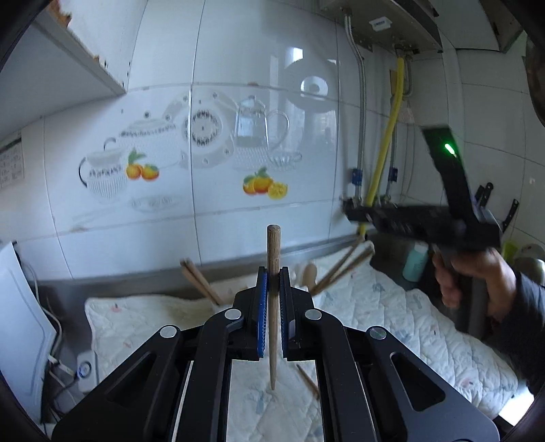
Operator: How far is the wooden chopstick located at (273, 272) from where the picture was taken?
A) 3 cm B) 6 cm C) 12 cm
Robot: C
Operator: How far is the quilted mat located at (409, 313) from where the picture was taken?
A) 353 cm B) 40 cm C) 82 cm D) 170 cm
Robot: B
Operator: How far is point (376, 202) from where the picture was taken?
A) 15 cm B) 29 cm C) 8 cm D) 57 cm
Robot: D
